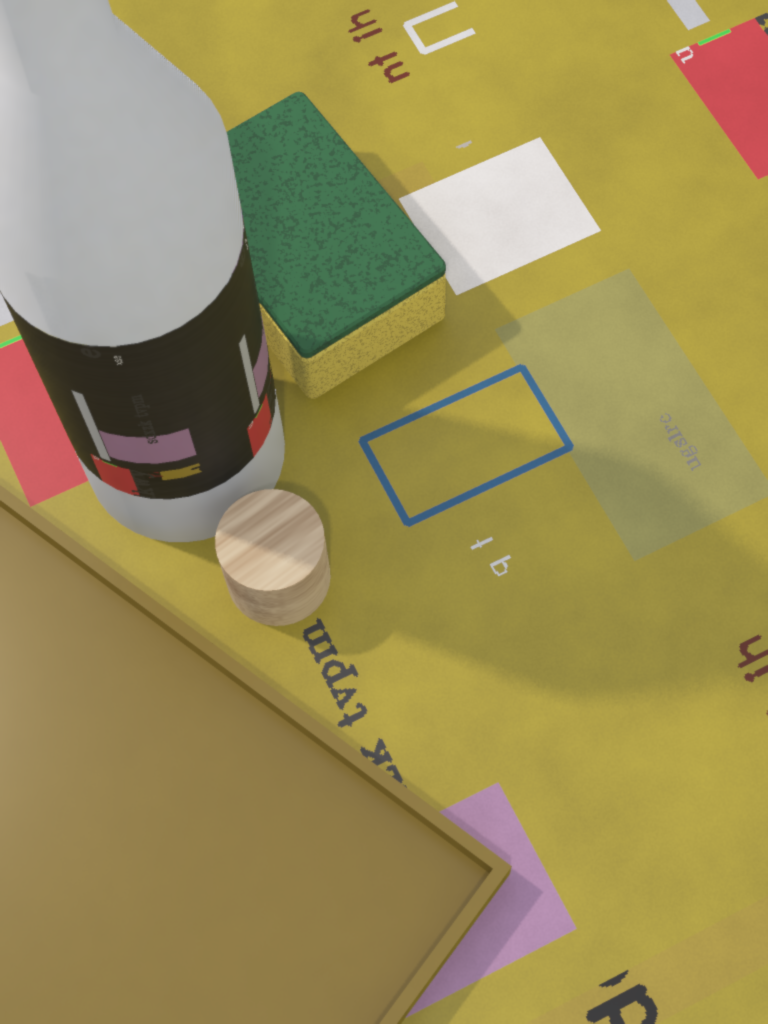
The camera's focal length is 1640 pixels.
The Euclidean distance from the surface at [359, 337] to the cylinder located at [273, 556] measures 96 mm.
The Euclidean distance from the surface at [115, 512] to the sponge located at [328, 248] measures 126 mm.
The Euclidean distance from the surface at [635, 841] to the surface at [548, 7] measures 360 mm.
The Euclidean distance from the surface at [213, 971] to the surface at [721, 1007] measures 168 mm.
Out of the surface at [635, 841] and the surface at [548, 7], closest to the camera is the surface at [635, 841].
